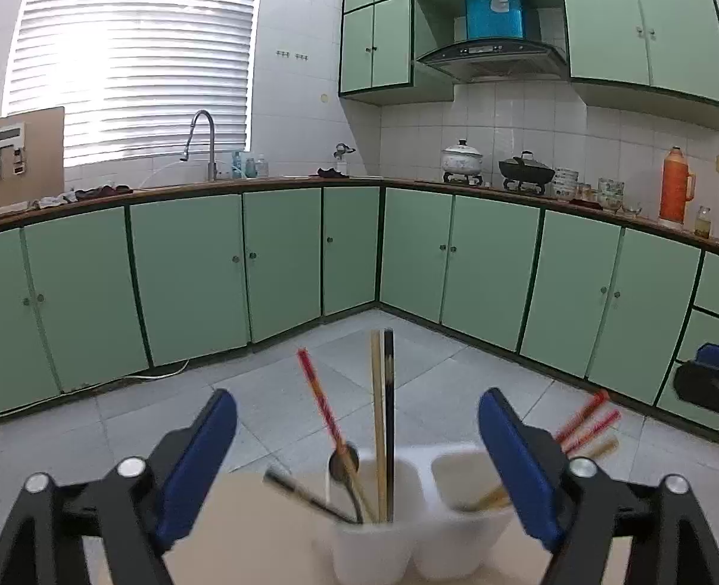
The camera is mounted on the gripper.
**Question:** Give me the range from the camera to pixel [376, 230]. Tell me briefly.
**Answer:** Pixel [376, 230] sits 207 cm from the camera.

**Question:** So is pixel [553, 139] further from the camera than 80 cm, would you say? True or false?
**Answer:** True.

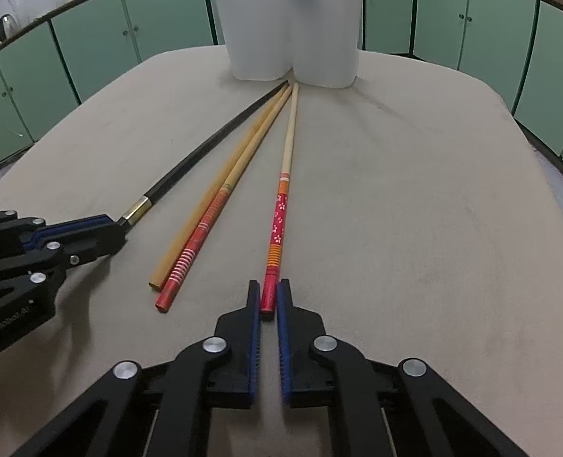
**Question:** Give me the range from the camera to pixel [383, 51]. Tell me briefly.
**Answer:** Pixel [383, 51] sits 160 cm from the camera.

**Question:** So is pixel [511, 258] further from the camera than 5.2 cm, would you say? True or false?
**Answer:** True.

